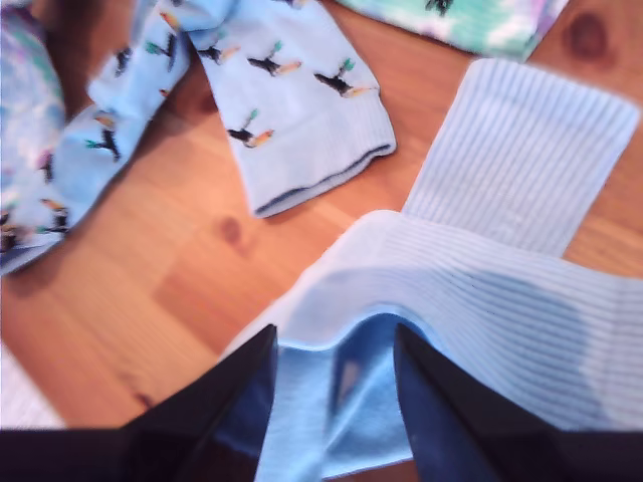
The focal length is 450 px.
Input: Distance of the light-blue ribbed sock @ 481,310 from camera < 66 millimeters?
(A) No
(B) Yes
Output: A
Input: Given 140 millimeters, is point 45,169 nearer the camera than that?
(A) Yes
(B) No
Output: B
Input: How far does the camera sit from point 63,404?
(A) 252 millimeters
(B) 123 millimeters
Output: A
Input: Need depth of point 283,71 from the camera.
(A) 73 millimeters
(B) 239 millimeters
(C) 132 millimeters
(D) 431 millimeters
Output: B
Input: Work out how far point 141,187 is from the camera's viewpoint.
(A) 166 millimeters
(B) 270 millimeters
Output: B
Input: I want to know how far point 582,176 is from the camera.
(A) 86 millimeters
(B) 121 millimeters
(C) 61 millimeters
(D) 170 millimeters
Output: D
